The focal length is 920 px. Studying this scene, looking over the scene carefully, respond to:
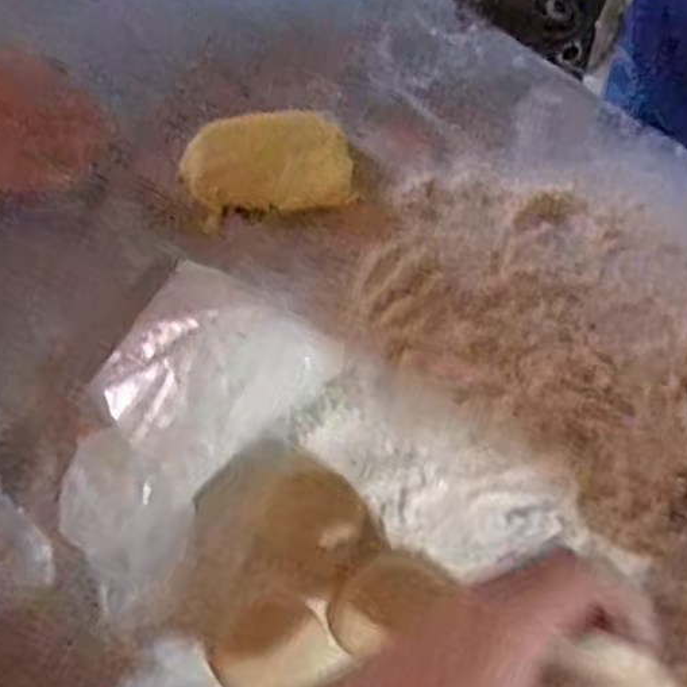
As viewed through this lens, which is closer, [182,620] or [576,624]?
[576,624]

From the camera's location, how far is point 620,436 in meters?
0.583

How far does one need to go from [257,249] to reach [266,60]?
0.192 m

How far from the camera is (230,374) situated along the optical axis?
52.8 cm

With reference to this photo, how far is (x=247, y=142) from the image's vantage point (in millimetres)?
679

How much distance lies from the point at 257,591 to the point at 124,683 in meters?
0.084

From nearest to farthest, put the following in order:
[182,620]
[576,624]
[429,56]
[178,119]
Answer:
1. [576,624]
2. [182,620]
3. [178,119]
4. [429,56]

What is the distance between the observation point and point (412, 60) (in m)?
0.773

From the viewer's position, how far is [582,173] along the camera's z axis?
70.0 cm

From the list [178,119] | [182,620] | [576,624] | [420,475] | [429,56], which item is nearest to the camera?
[576,624]

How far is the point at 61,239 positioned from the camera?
67.0 centimetres

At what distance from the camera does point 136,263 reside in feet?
2.154

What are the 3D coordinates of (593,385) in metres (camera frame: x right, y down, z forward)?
(0.165, 0.028, 0.606)

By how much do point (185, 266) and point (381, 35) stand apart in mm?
307

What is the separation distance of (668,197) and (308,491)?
0.359 metres

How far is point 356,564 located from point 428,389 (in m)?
0.125

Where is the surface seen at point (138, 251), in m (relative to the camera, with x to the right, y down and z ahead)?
(-0.148, -0.066, 0.661)

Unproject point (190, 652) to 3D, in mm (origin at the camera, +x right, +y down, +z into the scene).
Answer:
(-83, 168, 495)

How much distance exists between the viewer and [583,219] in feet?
2.225

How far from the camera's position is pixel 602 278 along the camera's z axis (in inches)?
25.69

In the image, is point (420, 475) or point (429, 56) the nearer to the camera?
point (420, 475)

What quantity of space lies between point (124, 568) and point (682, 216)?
46.6 centimetres

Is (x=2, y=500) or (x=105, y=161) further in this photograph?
(x=105, y=161)
